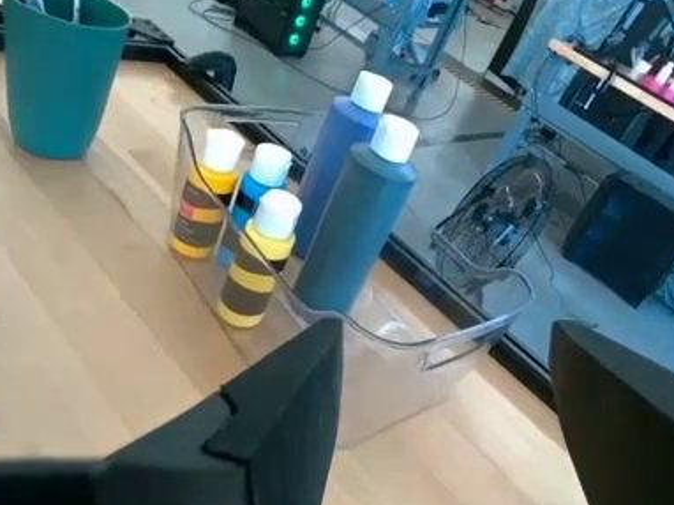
- Once the photo is flipped left to right, which side of the frame holds the yellow paint bottle seen at [203, 203], left or right?
(a) left
(b) right
- (b) right
- Is the strip of image to the left of the yellow paint bottle seen at [203, 203] wider than the strip to its right?
(a) yes
(b) no
- (b) no
- If a robot sorting these two by position mixed up its rule and ordered them left-to-right instead of right-to-left, which comes first, the teal cup seen at [62, 53] or the blue bottle seen at [376, 180]?
(a) the teal cup
(b) the blue bottle
- (a) the teal cup
- If the photo were cut along a vertical line running between the teal cup seen at [62, 53] and the blue bottle seen at [376, 180], which piece would hold the teal cup seen at [62, 53], the left or right one?
(a) right
(b) left
- (b) left
